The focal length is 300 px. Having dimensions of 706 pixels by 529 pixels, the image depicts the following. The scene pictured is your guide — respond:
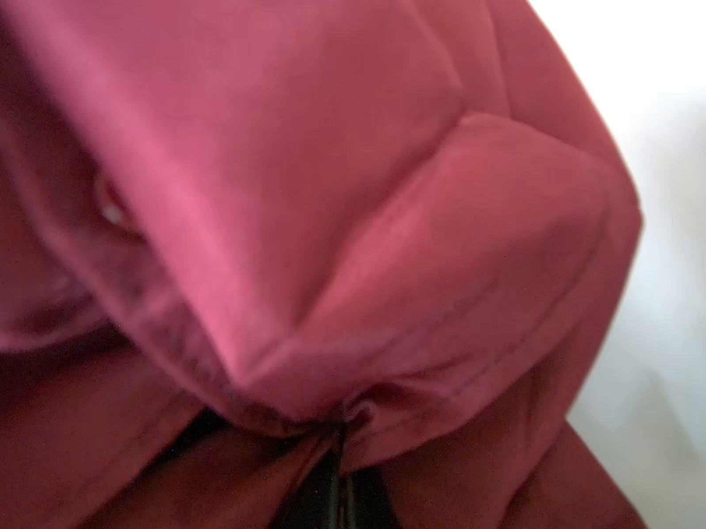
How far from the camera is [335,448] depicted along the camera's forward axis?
0.244ft

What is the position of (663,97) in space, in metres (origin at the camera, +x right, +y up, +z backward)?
(0.127, 0.065, -0.126)

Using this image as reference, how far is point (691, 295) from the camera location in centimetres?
11.4

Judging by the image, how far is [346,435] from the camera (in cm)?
8.0

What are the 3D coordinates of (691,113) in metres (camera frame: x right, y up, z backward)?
(0.137, 0.058, -0.125)

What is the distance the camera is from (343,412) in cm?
8.8

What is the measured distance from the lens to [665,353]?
0.368ft

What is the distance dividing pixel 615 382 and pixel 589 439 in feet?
0.068

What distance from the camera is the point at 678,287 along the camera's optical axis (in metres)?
0.115

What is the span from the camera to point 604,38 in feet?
0.425

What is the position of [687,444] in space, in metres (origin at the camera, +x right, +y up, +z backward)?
(0.114, -0.058, -0.108)

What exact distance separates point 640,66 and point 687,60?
2.1cm

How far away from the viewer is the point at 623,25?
0.432ft

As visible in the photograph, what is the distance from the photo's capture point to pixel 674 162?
12.1 centimetres
